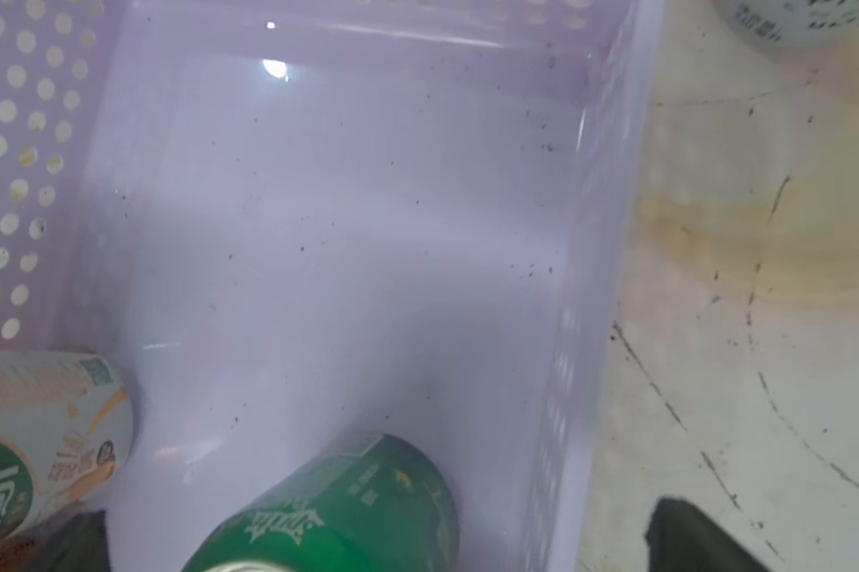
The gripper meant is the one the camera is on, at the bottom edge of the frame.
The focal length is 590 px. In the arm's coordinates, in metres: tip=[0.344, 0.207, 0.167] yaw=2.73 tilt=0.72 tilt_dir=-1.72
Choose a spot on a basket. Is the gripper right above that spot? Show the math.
Basket: pixel (270, 168)
Where the gripper would land: (463, 427)
Gap right in the picture: about -0.087 m
Gap up in the picture: about 0.105 m
Picture right, in the arm's axes = (cos(yaw), sin(yaw)) = (cos(2.73), sin(2.73)) = (-0.916, 0.400)
Picture up, in the arm's axes = (-sin(yaw), cos(yaw)) = (-0.400, -0.916)
Move = gap right * picture right + gap up * picture up = -0.087 * (-0.916, 0.400) + 0.105 * (-0.400, -0.916) = (0.038, -0.131) m
Goal = tip + move = (0.344, 0.207) + (0.038, -0.131) = (0.382, 0.076) m
Length of the move = sqrt(0.038^2 + (-0.131)^2) = 0.136 m
Lined up (within 0.02 m)? 0.136 >= 0.02, so no
